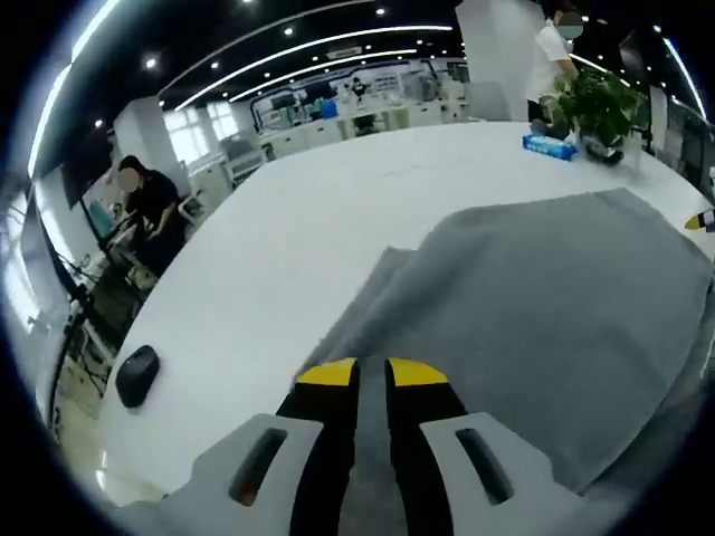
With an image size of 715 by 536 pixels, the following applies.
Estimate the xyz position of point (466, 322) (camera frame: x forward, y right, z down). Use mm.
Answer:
(188, 86, 54)

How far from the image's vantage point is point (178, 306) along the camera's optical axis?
11.34 inches

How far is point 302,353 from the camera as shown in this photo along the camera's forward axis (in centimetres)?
19.7

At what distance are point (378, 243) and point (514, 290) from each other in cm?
17.4

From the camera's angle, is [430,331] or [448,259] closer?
[430,331]

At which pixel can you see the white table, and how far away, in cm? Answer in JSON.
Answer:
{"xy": [303, 223], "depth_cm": 39.4}

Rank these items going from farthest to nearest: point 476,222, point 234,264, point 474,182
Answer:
point 474,182 → point 234,264 → point 476,222

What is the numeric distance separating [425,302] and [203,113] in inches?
238.64

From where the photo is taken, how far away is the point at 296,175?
66.0cm

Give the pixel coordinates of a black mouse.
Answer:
(135, 375)

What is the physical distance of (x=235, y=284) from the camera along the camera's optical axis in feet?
0.985

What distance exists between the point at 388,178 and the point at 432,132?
1.714 ft

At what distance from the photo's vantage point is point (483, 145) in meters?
0.593

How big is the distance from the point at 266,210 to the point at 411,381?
0.504m

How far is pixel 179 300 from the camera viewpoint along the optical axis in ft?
0.983

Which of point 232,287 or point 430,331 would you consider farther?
point 232,287

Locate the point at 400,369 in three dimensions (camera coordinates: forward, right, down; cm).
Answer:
(9.3, 1.4, 4.6)

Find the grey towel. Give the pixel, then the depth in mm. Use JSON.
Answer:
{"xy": [537, 313], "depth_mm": 172}

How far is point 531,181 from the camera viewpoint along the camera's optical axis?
0.368m

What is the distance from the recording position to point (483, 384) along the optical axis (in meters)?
0.142
